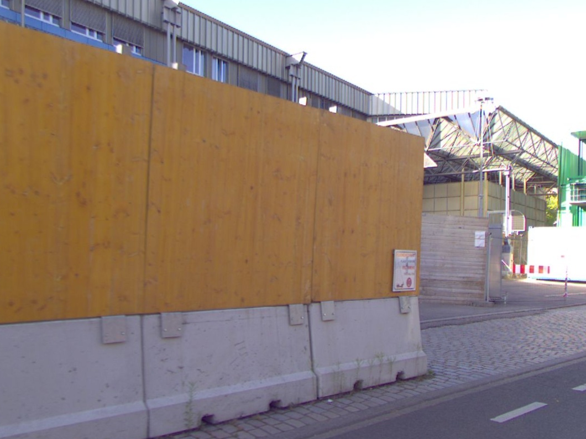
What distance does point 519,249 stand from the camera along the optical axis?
112 ft

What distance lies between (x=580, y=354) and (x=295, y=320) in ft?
18.9

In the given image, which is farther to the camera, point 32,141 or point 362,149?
point 362,149

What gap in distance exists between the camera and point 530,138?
1373 inches

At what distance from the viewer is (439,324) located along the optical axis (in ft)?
38.2

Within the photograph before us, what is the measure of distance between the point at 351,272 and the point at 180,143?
2593 mm

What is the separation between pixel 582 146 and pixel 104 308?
3606cm

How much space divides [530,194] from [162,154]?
43631 millimetres

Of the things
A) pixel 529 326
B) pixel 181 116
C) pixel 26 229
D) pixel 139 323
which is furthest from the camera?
pixel 529 326

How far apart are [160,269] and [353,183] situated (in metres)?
2.63

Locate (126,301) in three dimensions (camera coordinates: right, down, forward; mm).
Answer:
(-1358, 642, 4388)

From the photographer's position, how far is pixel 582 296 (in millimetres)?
19884

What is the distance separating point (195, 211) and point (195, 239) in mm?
240

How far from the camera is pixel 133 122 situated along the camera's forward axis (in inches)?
174

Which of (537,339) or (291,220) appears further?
(537,339)

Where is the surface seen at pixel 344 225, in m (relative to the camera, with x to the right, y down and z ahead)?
(0.57, 0.07, 6.26)

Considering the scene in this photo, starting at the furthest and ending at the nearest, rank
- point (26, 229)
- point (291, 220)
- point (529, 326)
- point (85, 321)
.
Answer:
point (529, 326) → point (291, 220) → point (85, 321) → point (26, 229)

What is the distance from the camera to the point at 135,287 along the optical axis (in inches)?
176

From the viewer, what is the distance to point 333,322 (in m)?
6.05

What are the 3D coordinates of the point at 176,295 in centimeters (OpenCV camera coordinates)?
(-102, 64, 475)

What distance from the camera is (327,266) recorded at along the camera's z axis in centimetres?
609

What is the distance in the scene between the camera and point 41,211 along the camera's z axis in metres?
3.95

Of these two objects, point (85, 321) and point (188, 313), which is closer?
point (85, 321)
